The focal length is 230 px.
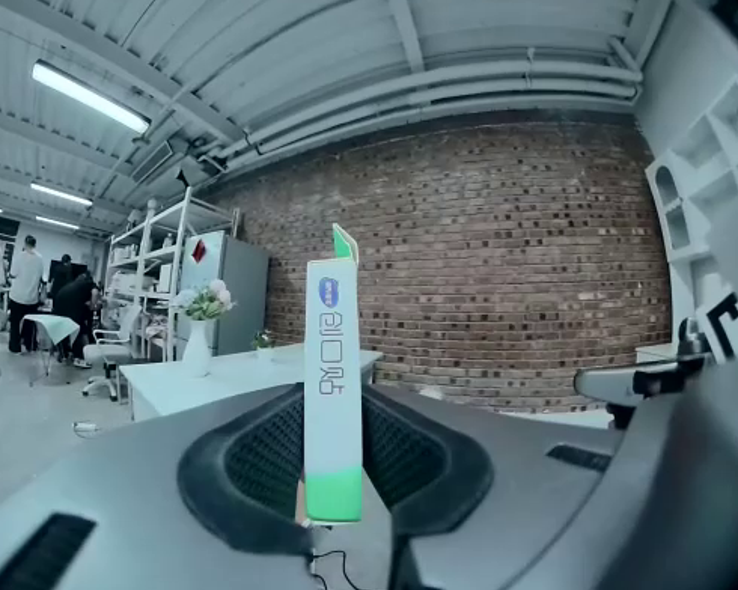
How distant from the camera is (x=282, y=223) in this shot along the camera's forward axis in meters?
1.951

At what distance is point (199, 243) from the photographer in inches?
56.17

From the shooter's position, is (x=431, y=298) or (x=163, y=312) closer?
(x=431, y=298)

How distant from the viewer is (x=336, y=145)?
182.3 centimetres

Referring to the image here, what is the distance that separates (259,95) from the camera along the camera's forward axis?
1504 millimetres

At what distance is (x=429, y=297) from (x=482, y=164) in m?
1.037

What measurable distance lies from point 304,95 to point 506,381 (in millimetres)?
2834

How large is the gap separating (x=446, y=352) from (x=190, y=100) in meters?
3.075

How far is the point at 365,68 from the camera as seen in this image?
4.500ft

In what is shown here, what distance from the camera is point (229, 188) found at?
2.247 meters

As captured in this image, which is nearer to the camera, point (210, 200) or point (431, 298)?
point (431, 298)

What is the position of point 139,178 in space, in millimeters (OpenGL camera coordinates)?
(-3201, 1598, -1954)

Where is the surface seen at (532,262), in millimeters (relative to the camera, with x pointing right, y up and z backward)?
(1065, 182, -1356)

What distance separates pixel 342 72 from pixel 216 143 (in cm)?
157.8

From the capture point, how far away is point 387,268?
1640 mm

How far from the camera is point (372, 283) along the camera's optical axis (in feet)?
5.476

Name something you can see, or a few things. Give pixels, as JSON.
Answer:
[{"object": "box", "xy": [333, 380]}]

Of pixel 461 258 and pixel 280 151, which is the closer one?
pixel 461 258
